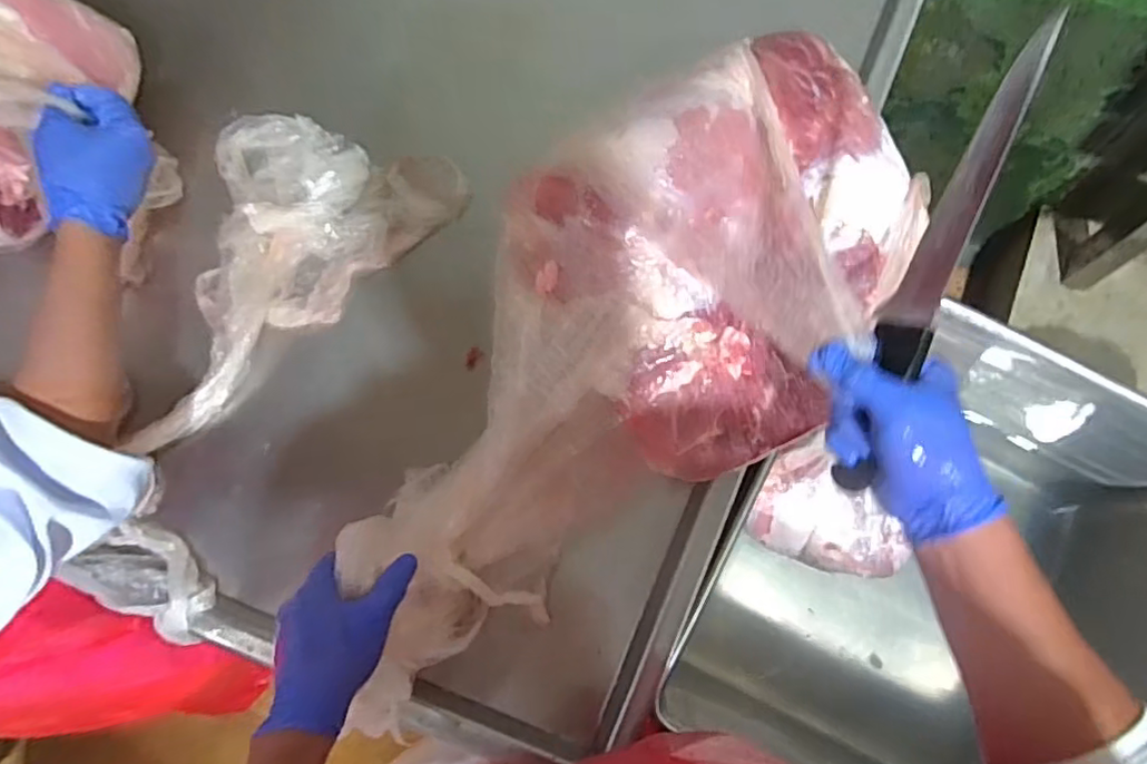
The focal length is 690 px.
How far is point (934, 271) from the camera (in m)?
0.417
